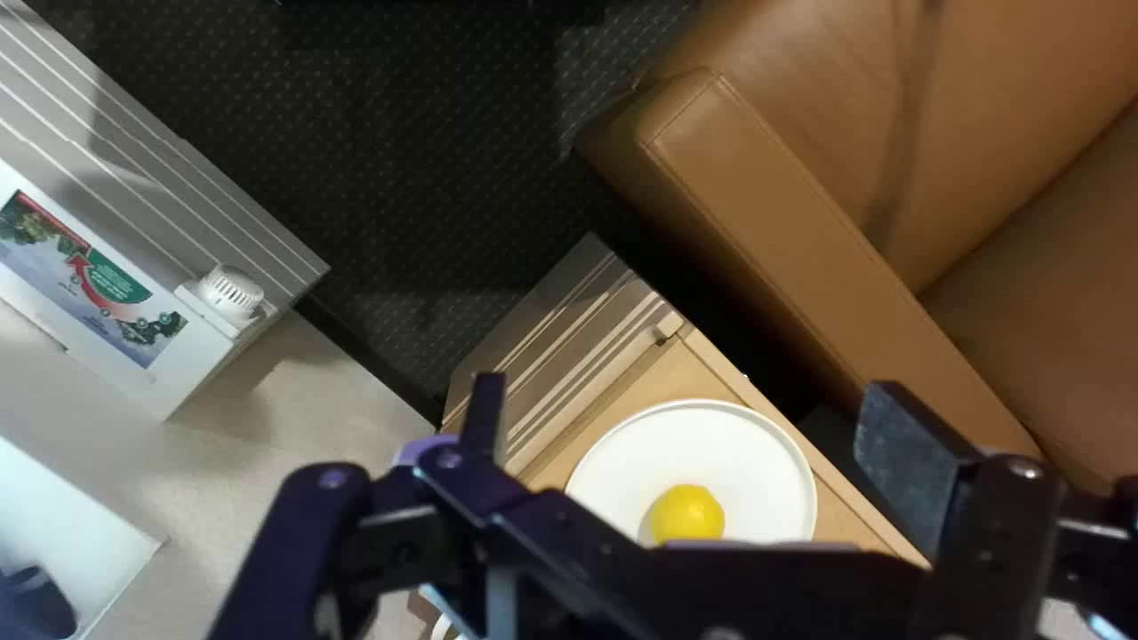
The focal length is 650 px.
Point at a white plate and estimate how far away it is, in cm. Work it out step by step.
Pixel: (705, 443)
Opposite edges: (573, 471), (810, 471)
Apparent size = 810 - 573 = 237 px
Physical size ~ 24.6 cm
Depth = focal length * physical size / apparent size = 650 * 24.6 / 237 = 67.5 cm
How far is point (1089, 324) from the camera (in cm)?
79.1
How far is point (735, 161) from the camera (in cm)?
62.2
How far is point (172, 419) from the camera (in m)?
0.767
